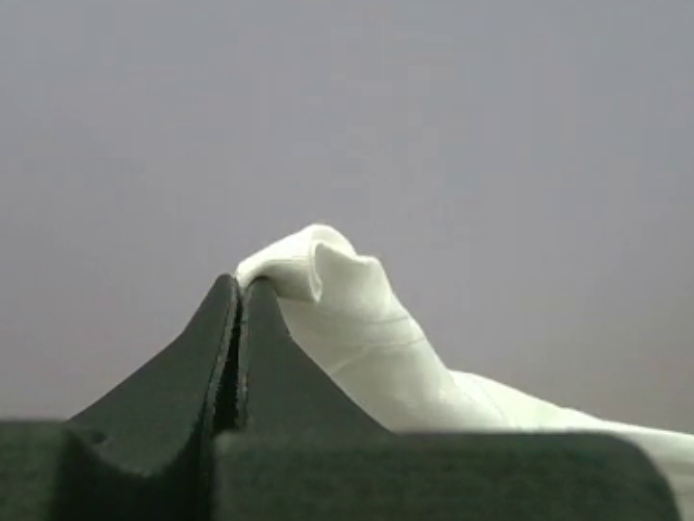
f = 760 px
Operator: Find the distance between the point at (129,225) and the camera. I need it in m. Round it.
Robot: Maybe 0.66 meters.
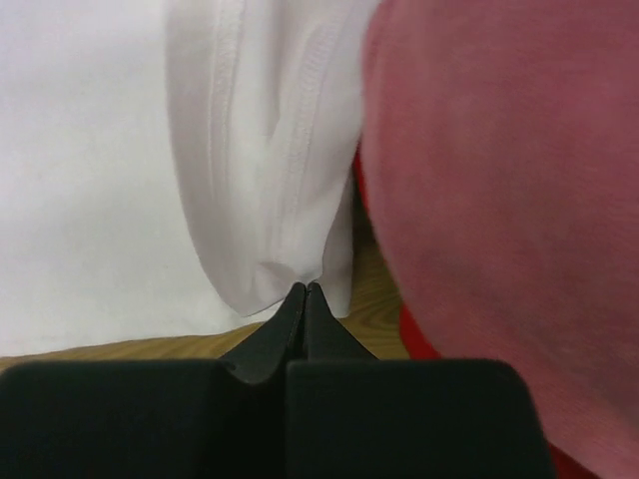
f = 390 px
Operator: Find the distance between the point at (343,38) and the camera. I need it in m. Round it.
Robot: Maybe 0.13 meters.
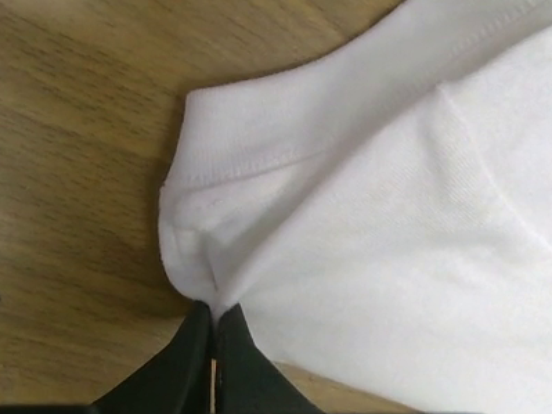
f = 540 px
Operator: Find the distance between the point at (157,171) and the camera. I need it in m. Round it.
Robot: Maybe 0.14 meters.
